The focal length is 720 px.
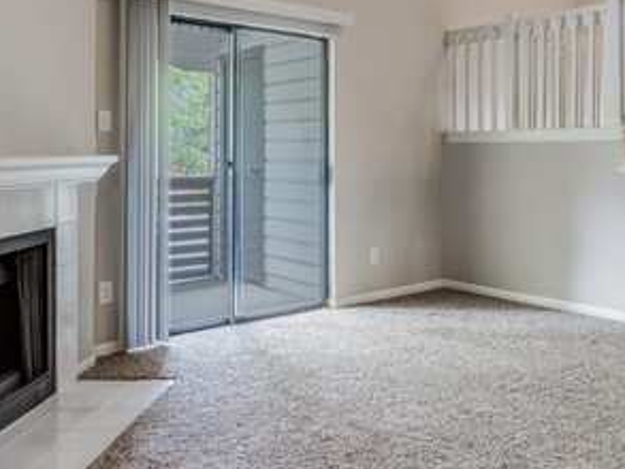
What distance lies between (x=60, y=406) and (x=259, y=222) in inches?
70.0

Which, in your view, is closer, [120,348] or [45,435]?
[45,435]

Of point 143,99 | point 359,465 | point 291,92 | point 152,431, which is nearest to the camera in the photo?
point 359,465

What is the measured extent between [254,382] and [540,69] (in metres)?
2.81

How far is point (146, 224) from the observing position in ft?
13.4

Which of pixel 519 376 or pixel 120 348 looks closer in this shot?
pixel 519 376

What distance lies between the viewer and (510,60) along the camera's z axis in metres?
4.86

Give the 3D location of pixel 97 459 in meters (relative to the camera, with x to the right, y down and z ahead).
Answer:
(-0.73, 0.77, 2.77)

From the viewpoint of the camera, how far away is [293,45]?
15.6 feet

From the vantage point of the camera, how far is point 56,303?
3462 millimetres

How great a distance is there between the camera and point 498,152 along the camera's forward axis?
16.5 feet

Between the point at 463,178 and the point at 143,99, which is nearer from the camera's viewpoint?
the point at 143,99

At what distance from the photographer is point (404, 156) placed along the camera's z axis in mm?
5285

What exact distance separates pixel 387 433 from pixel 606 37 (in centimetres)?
286

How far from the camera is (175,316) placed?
4582 mm

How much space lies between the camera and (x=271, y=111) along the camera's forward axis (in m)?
4.75

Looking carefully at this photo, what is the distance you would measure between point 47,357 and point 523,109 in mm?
3240

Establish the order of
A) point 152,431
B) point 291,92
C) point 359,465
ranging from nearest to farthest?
point 359,465 < point 152,431 < point 291,92

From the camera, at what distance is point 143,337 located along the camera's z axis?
13.6 ft

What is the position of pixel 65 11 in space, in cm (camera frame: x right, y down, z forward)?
(-112, -104, 347)

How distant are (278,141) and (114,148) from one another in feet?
3.67

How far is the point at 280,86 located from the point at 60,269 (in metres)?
1.90

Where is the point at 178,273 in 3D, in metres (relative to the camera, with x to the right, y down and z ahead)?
(-0.79, 0.22, 4.63)
